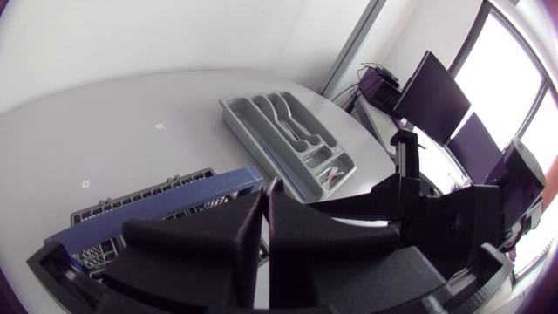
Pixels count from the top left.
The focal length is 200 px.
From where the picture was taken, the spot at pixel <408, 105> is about 971 mm away.
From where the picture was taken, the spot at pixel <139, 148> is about 364 mm away.
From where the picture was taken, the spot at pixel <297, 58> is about 999 mm away.
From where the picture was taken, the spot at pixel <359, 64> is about 1420 mm away.
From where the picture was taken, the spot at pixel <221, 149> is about 458 mm away.
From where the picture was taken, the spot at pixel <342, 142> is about 696 mm away.
